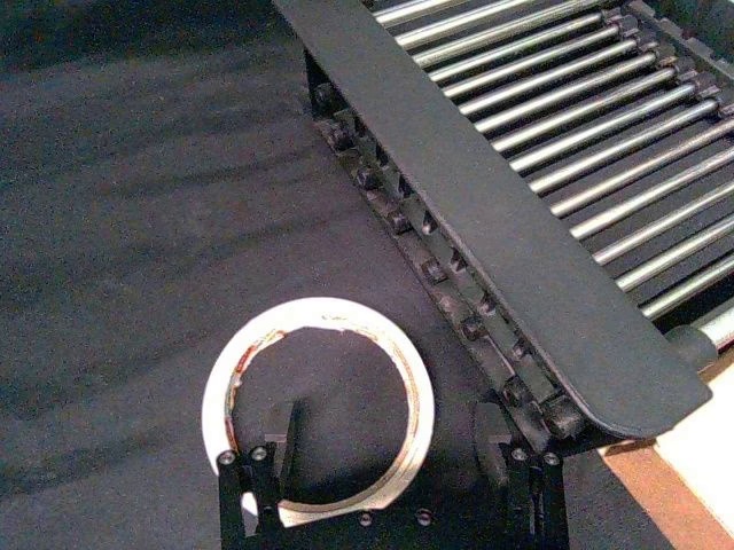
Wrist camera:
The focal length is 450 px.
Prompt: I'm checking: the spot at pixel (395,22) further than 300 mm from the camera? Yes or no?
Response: no

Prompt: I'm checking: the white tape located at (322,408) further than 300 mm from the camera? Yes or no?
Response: no

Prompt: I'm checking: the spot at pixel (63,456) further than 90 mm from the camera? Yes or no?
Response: yes

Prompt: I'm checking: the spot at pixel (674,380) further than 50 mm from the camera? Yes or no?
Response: yes

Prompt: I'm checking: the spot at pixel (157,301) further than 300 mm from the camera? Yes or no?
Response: no

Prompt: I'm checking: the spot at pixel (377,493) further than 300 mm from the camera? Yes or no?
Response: no

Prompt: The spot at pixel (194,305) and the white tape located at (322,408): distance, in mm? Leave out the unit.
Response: 78

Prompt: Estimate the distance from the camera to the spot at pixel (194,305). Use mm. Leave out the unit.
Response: 211

